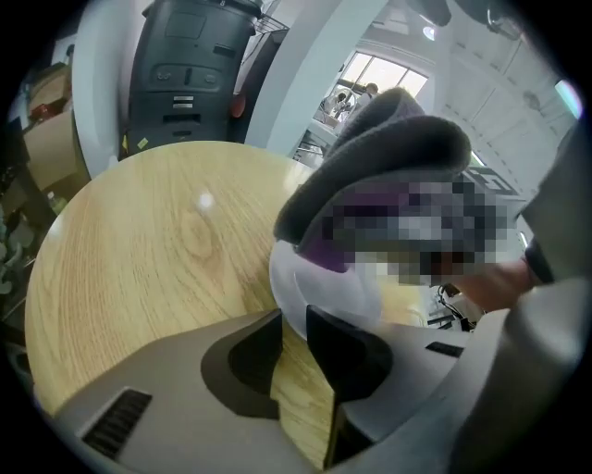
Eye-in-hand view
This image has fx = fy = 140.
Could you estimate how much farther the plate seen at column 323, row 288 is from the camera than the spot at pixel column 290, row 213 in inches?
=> My estimate is 0.9 inches.
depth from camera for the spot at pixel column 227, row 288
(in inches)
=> I'd say 4.0 inches.
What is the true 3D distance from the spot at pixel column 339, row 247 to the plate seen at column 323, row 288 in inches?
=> Looks like 1.8 inches.
